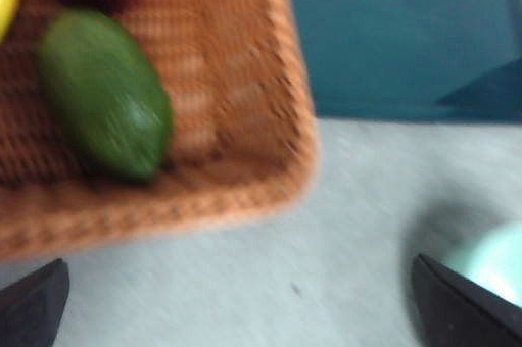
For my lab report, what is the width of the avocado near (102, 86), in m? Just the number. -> 0.052
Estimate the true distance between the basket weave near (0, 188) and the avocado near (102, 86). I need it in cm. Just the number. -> 7.6
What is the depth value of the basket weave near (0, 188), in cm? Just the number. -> 23.2
